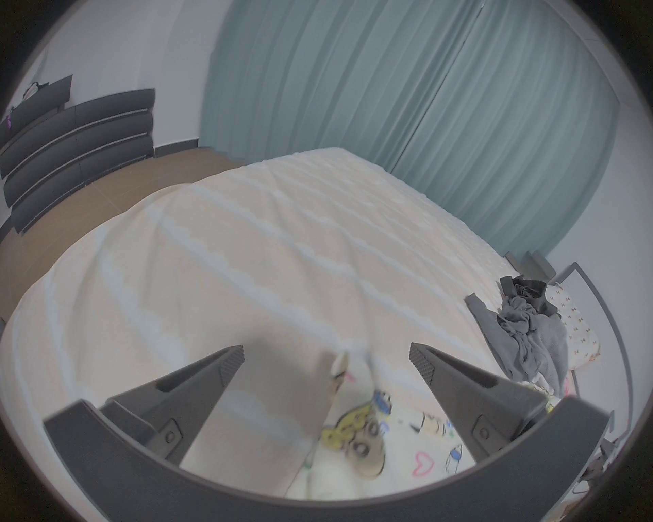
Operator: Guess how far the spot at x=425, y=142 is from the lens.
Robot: Around 882 millimetres
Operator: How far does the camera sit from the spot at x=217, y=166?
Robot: Around 1153 millimetres
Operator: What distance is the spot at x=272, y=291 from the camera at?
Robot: Around 144 millimetres
